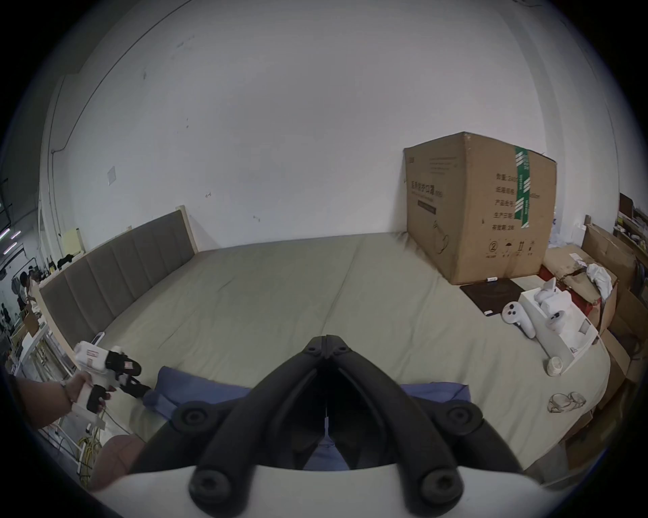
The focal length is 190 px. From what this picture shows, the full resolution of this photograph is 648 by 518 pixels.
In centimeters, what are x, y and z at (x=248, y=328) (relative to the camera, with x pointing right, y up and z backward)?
(-21.6, -19.9, -49.8)

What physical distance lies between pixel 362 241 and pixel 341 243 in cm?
11.5

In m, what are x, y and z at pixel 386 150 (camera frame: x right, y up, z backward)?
(0.348, 0.607, -0.919)

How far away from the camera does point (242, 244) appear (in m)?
1.250

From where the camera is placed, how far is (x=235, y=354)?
0.411 metres

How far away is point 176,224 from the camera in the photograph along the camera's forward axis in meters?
1.069

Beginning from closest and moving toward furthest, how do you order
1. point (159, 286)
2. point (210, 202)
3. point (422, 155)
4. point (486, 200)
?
point (486, 200) < point (422, 155) < point (159, 286) < point (210, 202)

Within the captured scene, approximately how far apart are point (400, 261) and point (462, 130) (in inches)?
37.52

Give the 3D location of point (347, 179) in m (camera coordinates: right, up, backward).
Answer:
(0.130, 0.448, -1.017)

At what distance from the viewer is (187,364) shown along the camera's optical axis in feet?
1.228

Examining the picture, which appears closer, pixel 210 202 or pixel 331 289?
pixel 331 289

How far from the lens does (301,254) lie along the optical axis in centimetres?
95.2

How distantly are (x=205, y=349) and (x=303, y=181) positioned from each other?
3.123 ft

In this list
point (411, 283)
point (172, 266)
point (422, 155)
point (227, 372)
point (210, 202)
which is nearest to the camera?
point (227, 372)

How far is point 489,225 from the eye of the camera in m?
0.455

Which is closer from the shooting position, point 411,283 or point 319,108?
point 411,283

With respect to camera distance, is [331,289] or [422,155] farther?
[422,155]

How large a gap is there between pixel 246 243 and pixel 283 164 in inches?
22.97

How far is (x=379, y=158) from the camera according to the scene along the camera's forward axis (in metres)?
0.946

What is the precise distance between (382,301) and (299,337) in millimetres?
262

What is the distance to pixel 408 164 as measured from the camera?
2.908 feet

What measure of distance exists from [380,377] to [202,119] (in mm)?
1510

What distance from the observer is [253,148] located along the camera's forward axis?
0.968 metres
